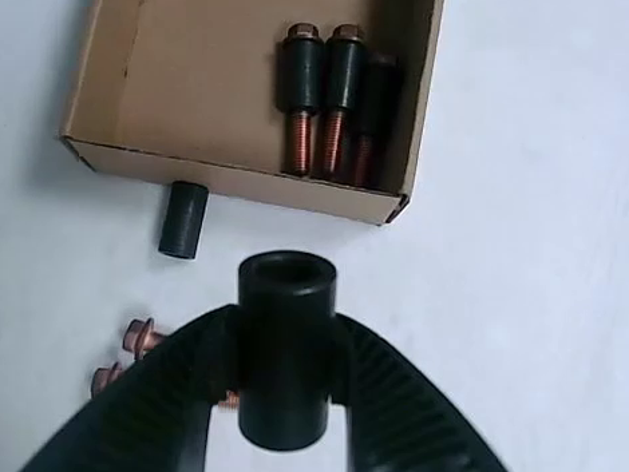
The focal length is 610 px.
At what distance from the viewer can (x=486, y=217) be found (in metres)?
0.307

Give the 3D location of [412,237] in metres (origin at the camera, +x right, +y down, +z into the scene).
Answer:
(0.049, 0.001, 0.303)

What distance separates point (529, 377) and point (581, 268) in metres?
0.060

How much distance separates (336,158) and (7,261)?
168 millimetres

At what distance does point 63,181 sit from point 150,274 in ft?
0.212

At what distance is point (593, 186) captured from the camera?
0.313m

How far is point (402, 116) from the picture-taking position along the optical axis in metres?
0.282

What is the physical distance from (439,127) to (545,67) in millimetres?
65

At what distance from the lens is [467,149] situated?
312mm

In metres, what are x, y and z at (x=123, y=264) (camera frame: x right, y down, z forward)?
(-0.093, 0.014, 0.292)

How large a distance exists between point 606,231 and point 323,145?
0.148 m

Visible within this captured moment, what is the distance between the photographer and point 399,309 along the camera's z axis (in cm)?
29.7

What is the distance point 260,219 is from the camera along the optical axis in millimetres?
300

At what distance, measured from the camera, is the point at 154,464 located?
87 mm

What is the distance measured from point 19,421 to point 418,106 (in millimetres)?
232

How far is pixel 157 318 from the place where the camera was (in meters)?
0.290

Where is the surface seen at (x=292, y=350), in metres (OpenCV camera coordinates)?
(-0.004, 0.023, 0.122)

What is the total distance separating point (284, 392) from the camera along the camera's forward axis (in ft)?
0.410
